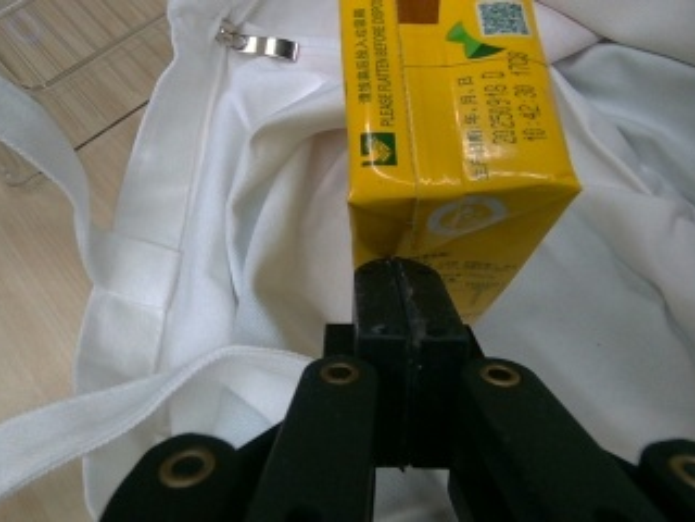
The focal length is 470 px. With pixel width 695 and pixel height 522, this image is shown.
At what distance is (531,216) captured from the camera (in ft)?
0.316

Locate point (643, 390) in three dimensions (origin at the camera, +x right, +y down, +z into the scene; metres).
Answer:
(0.101, 0.044, 0.161)

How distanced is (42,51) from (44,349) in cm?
16.1

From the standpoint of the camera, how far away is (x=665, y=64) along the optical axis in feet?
0.556

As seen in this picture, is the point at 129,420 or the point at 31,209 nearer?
the point at 129,420

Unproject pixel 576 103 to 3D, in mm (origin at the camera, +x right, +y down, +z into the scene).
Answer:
(89, -61, 183)

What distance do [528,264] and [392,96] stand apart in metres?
0.112

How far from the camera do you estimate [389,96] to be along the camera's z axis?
9.5cm

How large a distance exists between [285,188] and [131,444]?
0.097 meters

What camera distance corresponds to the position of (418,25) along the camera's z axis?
0.099 m

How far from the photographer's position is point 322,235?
18.8 cm

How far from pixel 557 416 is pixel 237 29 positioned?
20.6 cm

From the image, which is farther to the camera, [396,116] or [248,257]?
[248,257]

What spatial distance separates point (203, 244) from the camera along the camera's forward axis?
163 millimetres

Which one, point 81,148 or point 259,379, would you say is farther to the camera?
point 81,148

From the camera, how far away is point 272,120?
0.162m

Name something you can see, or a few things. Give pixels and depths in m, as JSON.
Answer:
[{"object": "yellow drink carton", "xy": [455, 120], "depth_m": 0.093}, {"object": "white cloth bag", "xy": [648, 294], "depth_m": 0.172}]

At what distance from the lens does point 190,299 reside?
159 mm
